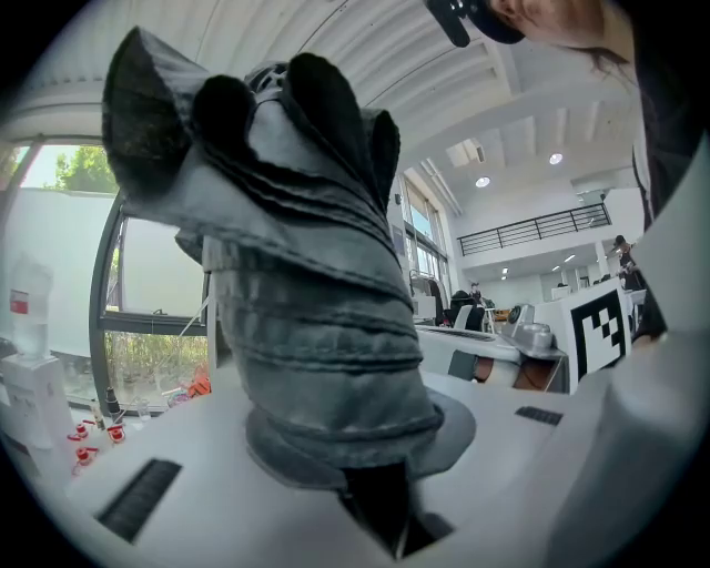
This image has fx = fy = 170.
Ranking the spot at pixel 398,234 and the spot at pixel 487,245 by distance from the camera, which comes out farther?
the spot at pixel 487,245
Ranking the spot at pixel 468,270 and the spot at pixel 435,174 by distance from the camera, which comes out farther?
the spot at pixel 468,270
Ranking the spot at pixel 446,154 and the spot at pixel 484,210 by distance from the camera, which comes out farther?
the spot at pixel 484,210
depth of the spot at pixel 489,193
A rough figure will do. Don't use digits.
four hundred sixty-nine centimetres
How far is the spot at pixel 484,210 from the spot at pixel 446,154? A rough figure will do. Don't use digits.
two hundred sixty-eight centimetres
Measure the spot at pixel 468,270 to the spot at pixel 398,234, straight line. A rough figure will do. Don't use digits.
four hundred eighty-four centimetres
